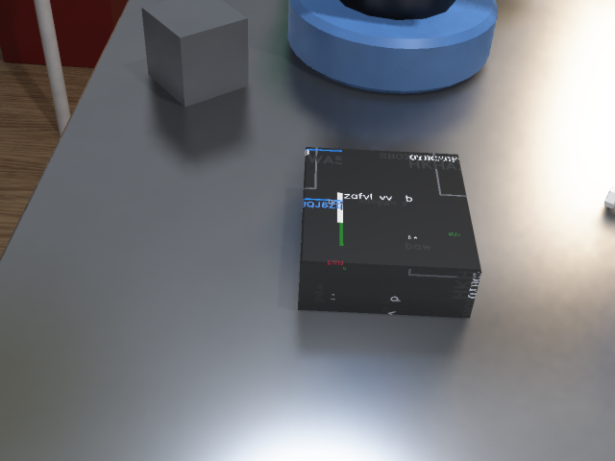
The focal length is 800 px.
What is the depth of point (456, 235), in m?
0.330
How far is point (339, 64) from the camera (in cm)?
46.1
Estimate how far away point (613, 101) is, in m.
0.471
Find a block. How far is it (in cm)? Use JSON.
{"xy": [196, 48], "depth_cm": 42.9}
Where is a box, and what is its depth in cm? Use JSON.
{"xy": [386, 234], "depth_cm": 32.9}
